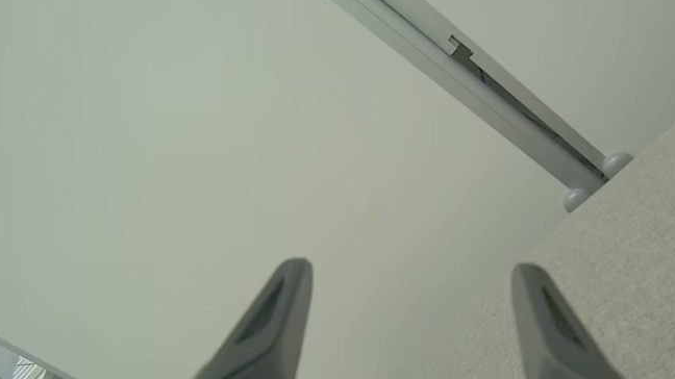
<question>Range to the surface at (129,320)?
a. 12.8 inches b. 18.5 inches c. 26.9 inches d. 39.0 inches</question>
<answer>d</answer>
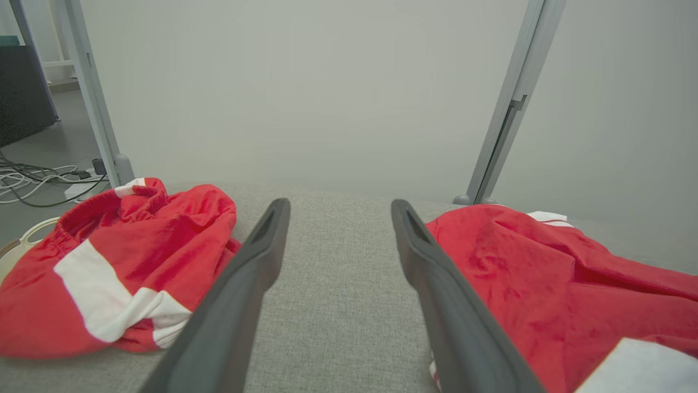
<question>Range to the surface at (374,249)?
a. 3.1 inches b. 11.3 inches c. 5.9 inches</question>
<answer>b</answer>
